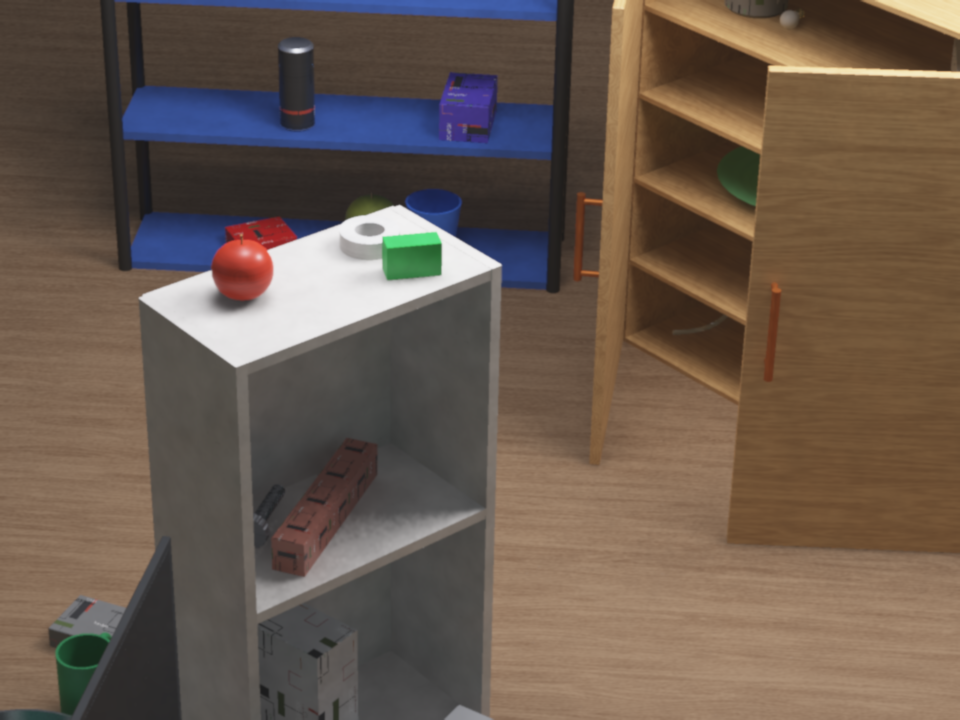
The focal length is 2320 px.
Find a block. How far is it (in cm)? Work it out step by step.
Position in the image: (412, 255)
Opposite edges: (382, 258), (441, 253)
Apparent span = √((441 - 382)² + (258 - 253)²) = 59 px
Physical span ≈ 5.9 cm
Distance = focal length · physical span / apparent span = 2320 · 5.9 / 59 = 232.0 cm
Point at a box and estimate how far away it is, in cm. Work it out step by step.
Position in the image: (324, 507)
Opposite edges: (305, 493), (343, 520)
Apparent span = √((343 - 305)² + (520 - 493)²) = 47 px
Physical span ≈ 5.1 cm
Distance = focal length · physical span / apparent span = 2320 · 5.1 / 47 = 251.7 cm
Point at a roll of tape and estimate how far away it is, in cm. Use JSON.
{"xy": [366, 236], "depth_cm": 239.5}
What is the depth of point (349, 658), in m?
2.527
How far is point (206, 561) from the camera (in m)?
2.350
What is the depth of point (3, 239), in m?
3.655
